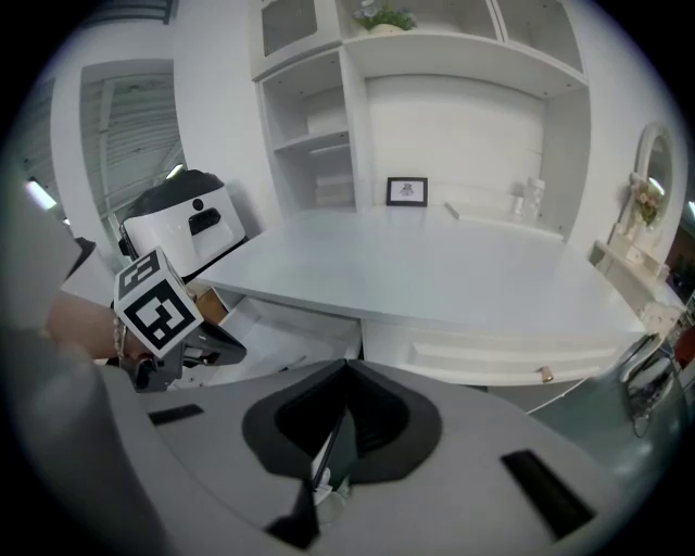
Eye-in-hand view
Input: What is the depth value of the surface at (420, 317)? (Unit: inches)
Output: 6.1 in
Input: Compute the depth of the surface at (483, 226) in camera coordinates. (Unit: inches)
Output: 13.7 in
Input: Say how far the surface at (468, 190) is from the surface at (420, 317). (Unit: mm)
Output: 631 mm
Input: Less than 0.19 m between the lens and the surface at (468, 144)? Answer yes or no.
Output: no
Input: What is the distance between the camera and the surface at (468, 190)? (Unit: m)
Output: 0.491 m
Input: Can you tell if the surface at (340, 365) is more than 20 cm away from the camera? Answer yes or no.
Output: no
